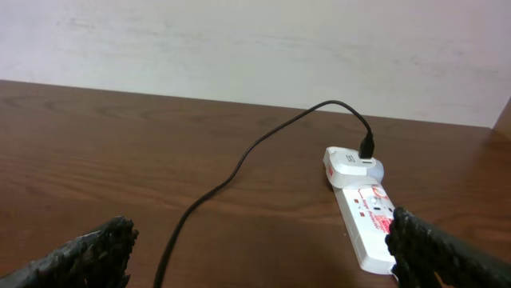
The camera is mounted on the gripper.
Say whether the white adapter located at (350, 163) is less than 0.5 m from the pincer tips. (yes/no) yes
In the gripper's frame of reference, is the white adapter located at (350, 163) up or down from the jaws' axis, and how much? down 0.092 m
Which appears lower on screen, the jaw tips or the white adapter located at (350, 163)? the jaw tips
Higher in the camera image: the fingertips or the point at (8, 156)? the point at (8, 156)
